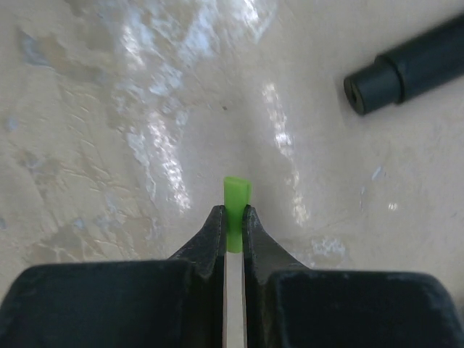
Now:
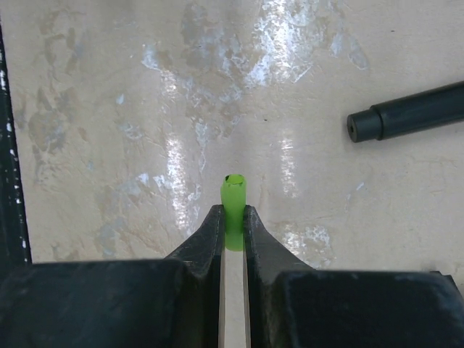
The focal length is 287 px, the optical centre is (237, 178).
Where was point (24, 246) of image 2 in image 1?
out of view
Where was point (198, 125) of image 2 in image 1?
[131, 136]
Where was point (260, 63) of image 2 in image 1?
[197, 22]
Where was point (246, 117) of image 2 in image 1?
[196, 109]
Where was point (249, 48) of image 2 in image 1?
[176, 2]
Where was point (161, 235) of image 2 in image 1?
hidden
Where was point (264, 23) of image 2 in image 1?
out of view
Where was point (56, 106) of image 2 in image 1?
out of view
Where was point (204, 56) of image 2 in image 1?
[112, 31]
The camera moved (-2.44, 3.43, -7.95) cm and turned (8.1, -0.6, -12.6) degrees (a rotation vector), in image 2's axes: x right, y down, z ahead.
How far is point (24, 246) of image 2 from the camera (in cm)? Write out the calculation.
In image 1: out of view, so can't triangulate
Depth ≈ 27.8 cm
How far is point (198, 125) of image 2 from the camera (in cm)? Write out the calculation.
In image 1: (131, 136)
Lens distortion: small
With the camera's turn undone = (131, 136) rotated by (-8.1, 0.6, 12.6) degrees = (143, 155)
Shift in x = 143 − 198 = -55 px
Pixels from centre = 143 − 237 = -94 px
Depth = (focal length × move right − pixels from centre × move ahead) / shift = (287 × (-2.44) − (-94) × (-7.95)) / (-55) = (-700.28 − 747.3) / (-55) = -1447.58 / (-55) = 26.3 cm
